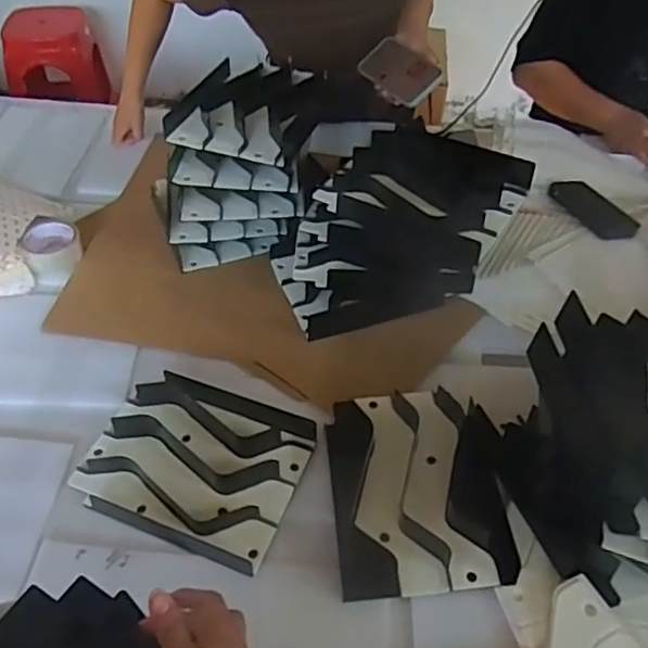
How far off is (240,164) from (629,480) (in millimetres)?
637

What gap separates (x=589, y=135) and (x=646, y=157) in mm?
137

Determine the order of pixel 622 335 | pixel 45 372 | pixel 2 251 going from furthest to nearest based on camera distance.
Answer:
pixel 2 251
pixel 45 372
pixel 622 335

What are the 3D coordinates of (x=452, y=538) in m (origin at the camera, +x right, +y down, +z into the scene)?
(0.139, 0.234, 0.716)

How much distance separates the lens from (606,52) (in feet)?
4.063

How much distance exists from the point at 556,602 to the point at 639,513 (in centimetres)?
13.4

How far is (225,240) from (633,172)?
0.765 meters

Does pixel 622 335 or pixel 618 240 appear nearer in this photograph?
pixel 622 335

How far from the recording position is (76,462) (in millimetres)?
799

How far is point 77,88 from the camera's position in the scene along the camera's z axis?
7.230ft

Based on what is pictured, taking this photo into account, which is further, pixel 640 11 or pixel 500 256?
pixel 640 11

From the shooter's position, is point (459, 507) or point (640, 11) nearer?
point (459, 507)

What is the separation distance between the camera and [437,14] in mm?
2168

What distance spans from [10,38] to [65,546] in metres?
1.797

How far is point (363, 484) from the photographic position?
0.761 m

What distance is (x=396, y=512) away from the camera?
73.9cm

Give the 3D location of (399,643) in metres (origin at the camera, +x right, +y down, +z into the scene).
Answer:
(0.077, 0.323, 0.663)

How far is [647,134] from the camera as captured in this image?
1206mm

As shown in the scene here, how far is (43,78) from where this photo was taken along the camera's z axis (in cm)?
210.8

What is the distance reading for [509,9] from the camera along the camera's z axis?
2.013 m

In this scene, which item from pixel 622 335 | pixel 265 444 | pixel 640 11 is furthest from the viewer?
pixel 640 11

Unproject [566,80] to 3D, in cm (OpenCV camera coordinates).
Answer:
(47.9, -48.1, 130.6)

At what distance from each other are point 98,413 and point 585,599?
2.000 ft
